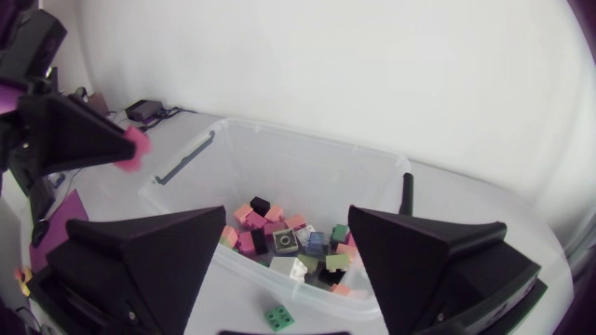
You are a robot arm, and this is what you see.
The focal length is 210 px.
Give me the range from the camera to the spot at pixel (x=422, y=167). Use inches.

18.1 inches

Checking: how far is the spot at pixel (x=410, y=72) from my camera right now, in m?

0.380 meters

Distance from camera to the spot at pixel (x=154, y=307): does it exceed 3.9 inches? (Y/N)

N

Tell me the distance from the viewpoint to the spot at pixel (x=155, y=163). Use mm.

538 millimeters

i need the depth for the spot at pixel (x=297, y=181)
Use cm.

32.2 centimeters

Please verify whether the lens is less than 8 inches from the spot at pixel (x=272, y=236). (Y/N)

N

